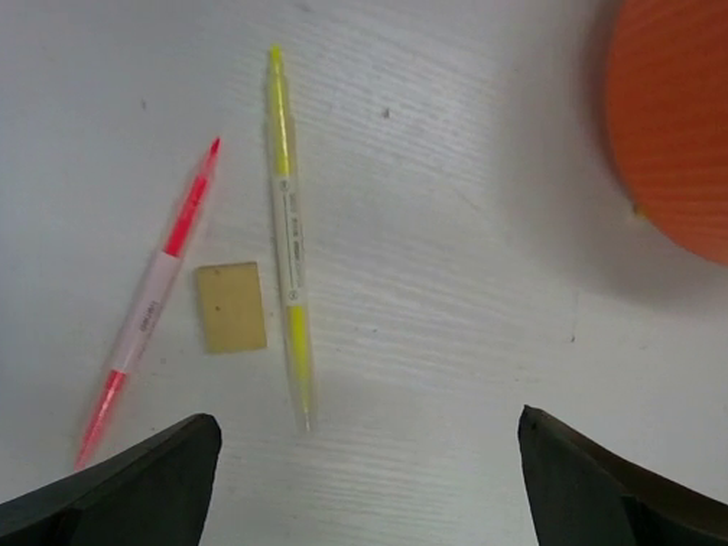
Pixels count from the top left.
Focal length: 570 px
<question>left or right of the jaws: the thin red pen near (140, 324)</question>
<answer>left</answer>
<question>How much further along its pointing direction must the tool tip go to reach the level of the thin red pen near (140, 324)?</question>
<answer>0.067 m</answer>
